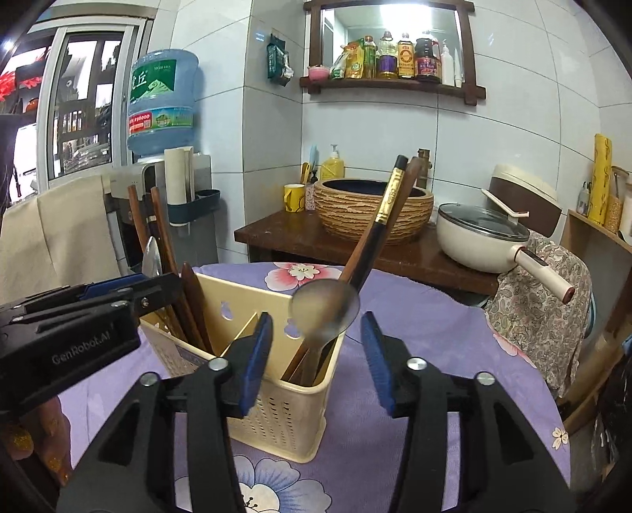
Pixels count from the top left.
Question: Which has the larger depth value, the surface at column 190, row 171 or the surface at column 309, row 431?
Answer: Looks like the surface at column 190, row 171.

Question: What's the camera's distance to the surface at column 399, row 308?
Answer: It's roughly 39.8 cm from the lens.

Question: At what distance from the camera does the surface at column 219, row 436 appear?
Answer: 4.5 cm.

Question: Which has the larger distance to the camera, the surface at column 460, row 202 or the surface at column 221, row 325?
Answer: The surface at column 460, row 202 lies farther out.

